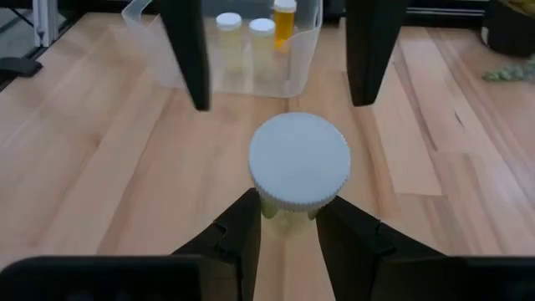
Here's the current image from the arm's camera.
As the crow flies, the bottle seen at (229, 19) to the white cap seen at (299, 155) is 10 inches.
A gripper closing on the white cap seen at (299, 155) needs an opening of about 1 inch.
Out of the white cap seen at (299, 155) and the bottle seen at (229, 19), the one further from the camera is the bottle.
